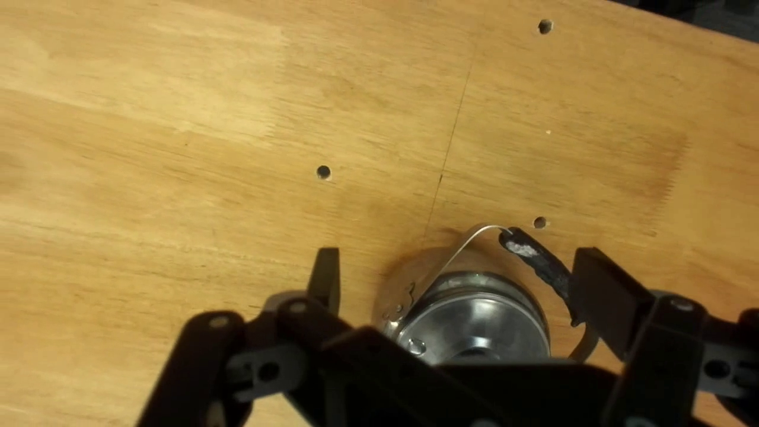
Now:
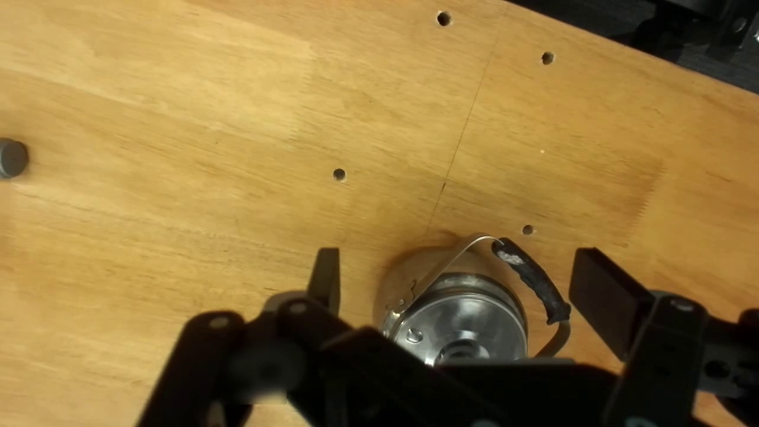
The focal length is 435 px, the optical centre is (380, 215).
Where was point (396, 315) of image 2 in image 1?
[394, 325]
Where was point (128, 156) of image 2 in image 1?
[91, 166]
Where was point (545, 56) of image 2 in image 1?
[542, 24]
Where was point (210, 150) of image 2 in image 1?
[179, 153]
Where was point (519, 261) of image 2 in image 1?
[532, 252]
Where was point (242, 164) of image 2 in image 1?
[215, 167]
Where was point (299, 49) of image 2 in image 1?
[270, 35]
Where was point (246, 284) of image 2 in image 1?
[228, 302]
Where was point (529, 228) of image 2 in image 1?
[541, 220]
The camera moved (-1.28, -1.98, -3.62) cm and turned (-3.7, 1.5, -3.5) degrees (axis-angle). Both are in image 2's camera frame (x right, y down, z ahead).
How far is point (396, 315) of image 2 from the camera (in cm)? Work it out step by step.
Match in image 1: (394, 325)
Lens distortion: small
Corrected for the turn = (394, 325) rotated by (3.7, -1.5, 3.5) degrees = (377, 296)
Disparity in x = 377 - 396 = -19 px
Pixels from centre = 377 - 380 = -3 px
Depth = (focal length * move right - pixels from centre * move ahead) / disparity = (435 * (-1.28) - (-3) * (-3.62)) / (-19) = (-556.8 - 10.86) / (-19) = -567.66 / (-19) = 29.9 cm
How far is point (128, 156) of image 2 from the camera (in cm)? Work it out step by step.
Match in image 1: (91, 166)
Lens distortion: small
Corrected for the turn = (91, 166) rotated by (3.7, -1.5, 3.5) degrees = (76, 118)
Disparity in x = 76 - 128 = -52 px
Pixels from centre = 76 - 380 = -304 px
Depth = (focal length * move right - pixels from centre * move ahead) / disparity = (435 * (-1.28) - (-304) * (-3.62)) / (-52) = (-556.8 - 1100.48) / (-52) = -1657.28 / (-52) = 31.9 cm
